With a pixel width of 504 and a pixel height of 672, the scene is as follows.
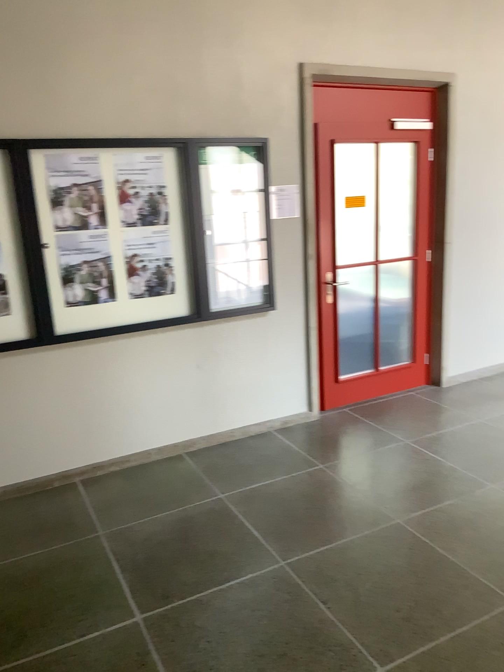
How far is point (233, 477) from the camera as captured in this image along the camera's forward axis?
3352mm

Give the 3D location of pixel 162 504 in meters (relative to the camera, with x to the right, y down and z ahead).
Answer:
(-0.49, 0.97, 3.08)

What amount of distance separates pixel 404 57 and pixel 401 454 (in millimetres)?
2760

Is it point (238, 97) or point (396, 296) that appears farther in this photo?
point (396, 296)

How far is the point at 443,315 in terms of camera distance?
15.2ft

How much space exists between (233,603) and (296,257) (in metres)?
2.34

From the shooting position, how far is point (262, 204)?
147 inches

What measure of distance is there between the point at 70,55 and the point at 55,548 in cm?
257

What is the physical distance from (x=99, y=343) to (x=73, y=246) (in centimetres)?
60

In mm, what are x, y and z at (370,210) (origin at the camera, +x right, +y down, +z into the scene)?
(894, -889, 4195)

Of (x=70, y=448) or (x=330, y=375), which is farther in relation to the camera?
(x=330, y=375)

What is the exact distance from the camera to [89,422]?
3455mm

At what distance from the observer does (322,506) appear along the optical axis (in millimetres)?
2994

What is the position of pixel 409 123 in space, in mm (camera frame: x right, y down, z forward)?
(1192, -1543, 4207)

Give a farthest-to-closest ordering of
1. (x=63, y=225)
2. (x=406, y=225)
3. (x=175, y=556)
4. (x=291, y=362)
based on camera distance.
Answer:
(x=406, y=225)
(x=291, y=362)
(x=63, y=225)
(x=175, y=556)

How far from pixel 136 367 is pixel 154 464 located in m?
0.63

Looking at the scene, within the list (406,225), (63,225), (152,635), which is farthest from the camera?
(406,225)

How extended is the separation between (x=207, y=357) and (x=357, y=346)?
1.29 metres

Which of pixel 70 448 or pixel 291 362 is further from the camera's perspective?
pixel 291 362

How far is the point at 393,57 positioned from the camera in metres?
3.94

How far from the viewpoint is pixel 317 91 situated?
381 centimetres

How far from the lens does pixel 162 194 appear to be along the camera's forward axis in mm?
3393

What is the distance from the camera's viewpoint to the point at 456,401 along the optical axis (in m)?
4.40
